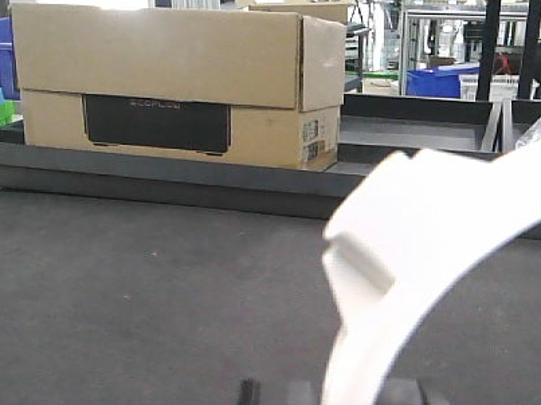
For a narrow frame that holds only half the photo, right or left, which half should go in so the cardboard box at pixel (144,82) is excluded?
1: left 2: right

2

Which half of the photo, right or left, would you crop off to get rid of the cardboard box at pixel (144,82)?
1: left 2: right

1

